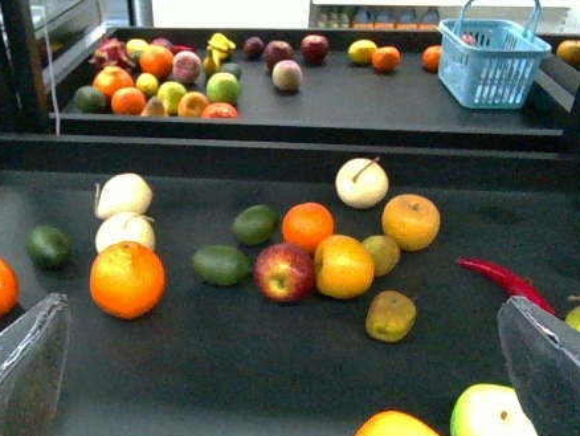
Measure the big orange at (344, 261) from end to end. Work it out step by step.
True size ≈ 8.6 cm
Edges: (344, 235), (344, 298)
Apparent size = 298 - 235 = 63 px
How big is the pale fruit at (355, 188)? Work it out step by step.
True size ≈ 8.7 cm
Edges: (343, 201), (379, 165)
Apparent size = sqrt((379 - 343)^2 + (201 - 165)^2) = 51 px
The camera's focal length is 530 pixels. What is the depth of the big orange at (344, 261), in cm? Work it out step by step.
Distance = focal length * true size / apparent size = 530 * 8.6 / 63 = 72.3 cm
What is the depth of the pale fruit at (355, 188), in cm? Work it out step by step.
Distance = focal length * true size / apparent size = 530 * 8.7 / 51 = 90.4 cm
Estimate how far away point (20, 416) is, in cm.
8.2
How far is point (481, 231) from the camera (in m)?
0.858
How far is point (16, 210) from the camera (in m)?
0.913
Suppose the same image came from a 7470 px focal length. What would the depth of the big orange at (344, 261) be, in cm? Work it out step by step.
Distance = focal length * true size / apparent size = 7470 * 8.6 / 63 = 1019.7 cm
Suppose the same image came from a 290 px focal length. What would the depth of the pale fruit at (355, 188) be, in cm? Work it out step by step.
Distance = focal length * true size / apparent size = 290 * 8.7 / 51 = 49.5 cm
